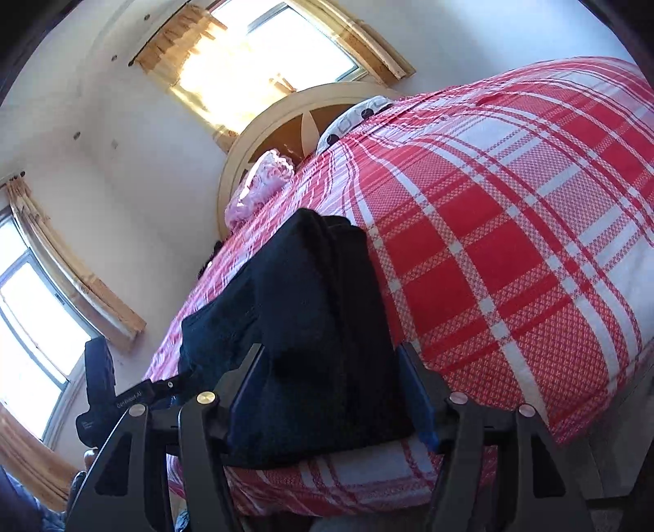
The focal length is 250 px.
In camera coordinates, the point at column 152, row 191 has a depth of 1825 mm.
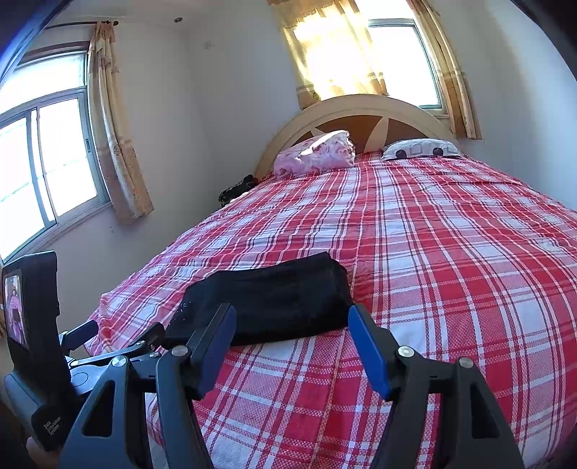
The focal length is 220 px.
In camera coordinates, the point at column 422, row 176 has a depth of 779 mm.
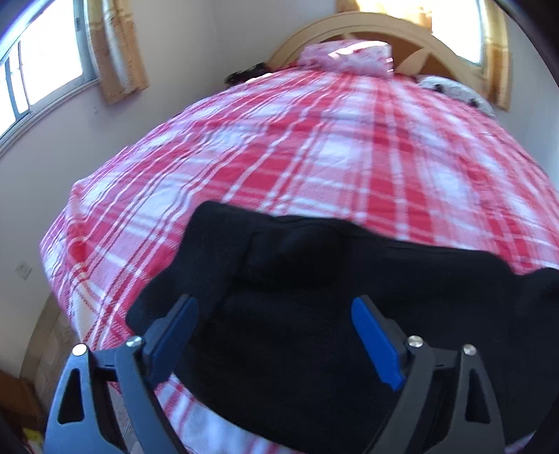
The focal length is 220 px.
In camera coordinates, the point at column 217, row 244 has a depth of 135 mm.
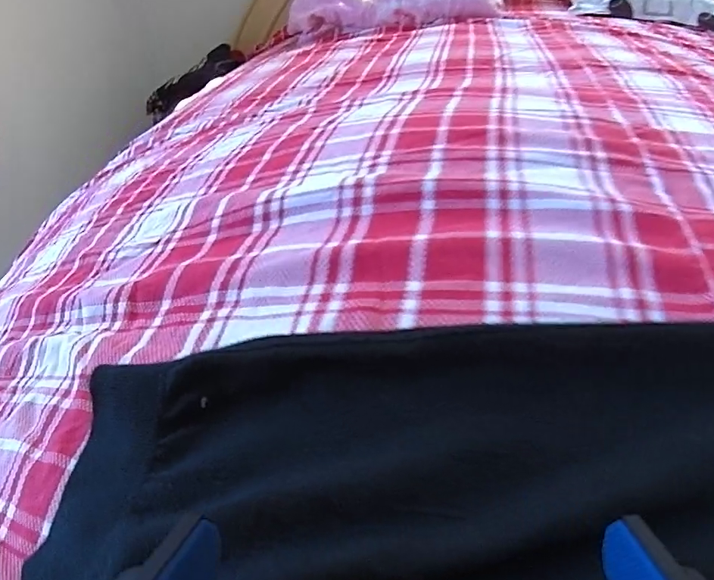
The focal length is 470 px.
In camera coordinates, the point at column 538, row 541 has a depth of 118 mm.
